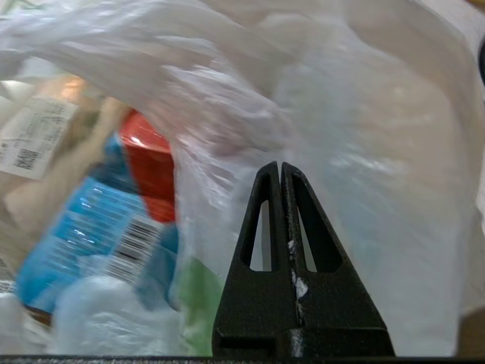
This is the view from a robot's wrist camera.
- Would the barcode sit on the right once the photo is rotated through 180 degrees?
(A) yes (B) no
- A
- If you counted objects on each side of the photo's vertical midline, which side's count, right or left, would include the barcode?
(A) left (B) right
- A
